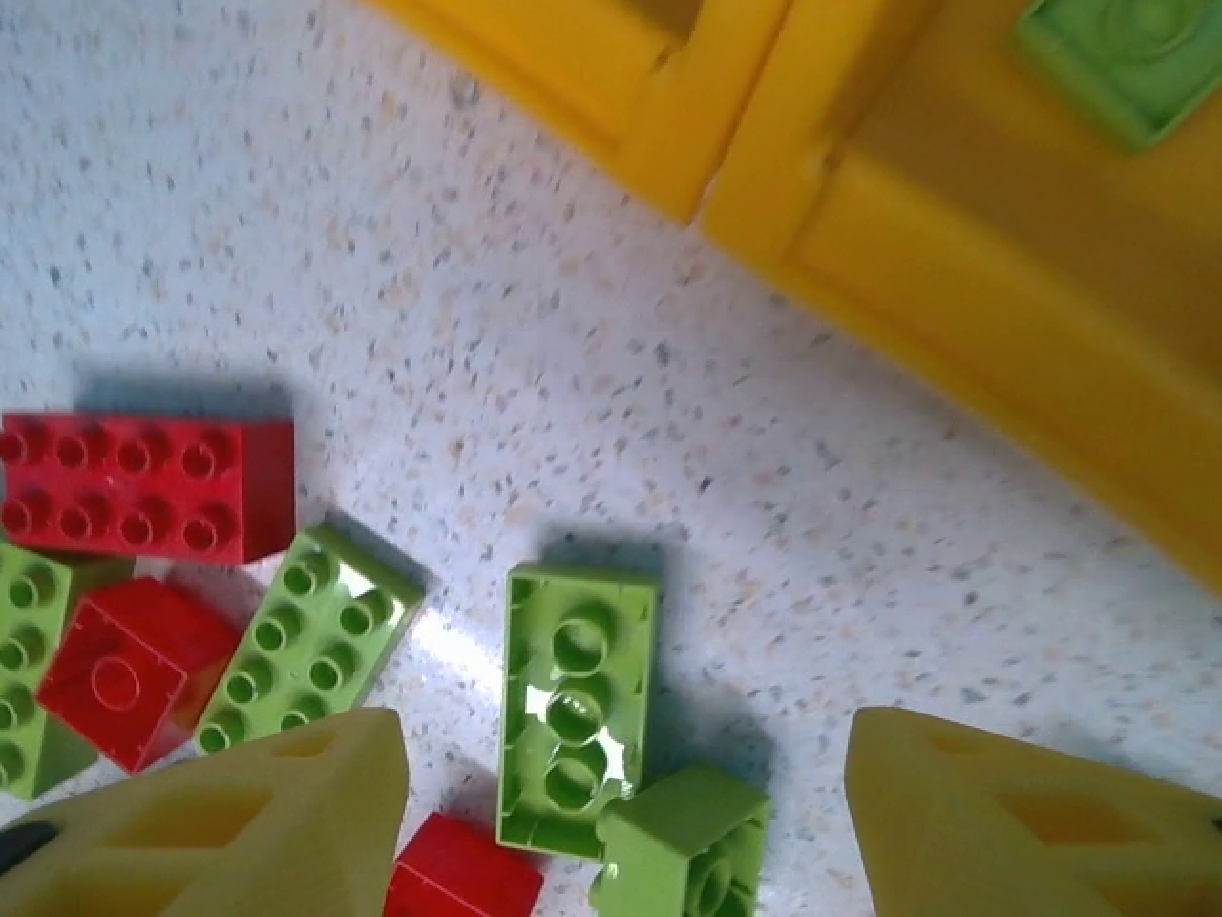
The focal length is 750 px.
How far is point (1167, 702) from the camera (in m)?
0.150
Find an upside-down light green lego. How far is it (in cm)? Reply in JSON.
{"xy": [575, 698], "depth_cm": 16.4}
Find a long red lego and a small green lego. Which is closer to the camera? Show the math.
Long red lego: at (144, 488), depth ≈ 16.8 cm
Small green lego: at (692, 841), depth ≈ 14.2 cm
Comparison: 14.2 < 16.8
Closer to the camera: small green lego
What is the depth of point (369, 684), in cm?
18.0
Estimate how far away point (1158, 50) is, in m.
0.126
